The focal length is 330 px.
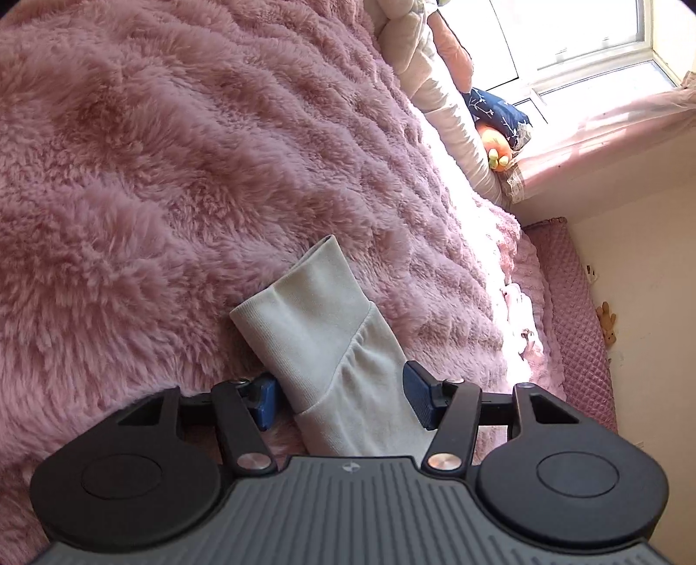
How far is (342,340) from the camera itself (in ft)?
0.568

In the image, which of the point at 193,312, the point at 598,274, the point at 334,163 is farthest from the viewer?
the point at 598,274

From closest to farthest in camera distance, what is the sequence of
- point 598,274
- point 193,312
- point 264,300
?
point 193,312 < point 264,300 < point 598,274

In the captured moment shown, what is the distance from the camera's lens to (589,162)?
1.094 metres

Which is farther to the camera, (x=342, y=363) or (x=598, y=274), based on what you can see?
(x=598, y=274)

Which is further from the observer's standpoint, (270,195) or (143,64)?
(270,195)

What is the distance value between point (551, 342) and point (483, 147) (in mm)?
1165

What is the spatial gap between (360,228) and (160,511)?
0.737 ft

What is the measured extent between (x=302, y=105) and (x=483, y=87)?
1907 mm

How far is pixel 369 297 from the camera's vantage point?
229 mm

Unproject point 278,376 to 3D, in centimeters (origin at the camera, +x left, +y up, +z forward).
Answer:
(2.9, -3.5, 13.1)

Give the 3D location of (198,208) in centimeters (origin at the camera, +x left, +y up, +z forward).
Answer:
(6.6, 3.6, 12.9)

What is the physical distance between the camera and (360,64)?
395mm

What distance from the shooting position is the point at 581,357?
157.4cm

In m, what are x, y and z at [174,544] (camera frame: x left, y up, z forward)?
(0.028, -0.041, 0.035)

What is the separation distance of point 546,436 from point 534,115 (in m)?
2.033

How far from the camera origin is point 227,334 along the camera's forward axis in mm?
127

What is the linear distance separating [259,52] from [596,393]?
2186 millimetres

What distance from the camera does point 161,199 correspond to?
0.112 meters

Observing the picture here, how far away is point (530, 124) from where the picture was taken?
1.232 metres

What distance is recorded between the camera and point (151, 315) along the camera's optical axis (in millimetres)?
98

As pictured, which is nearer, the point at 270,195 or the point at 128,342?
the point at 128,342

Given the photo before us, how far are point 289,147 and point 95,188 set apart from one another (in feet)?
0.439
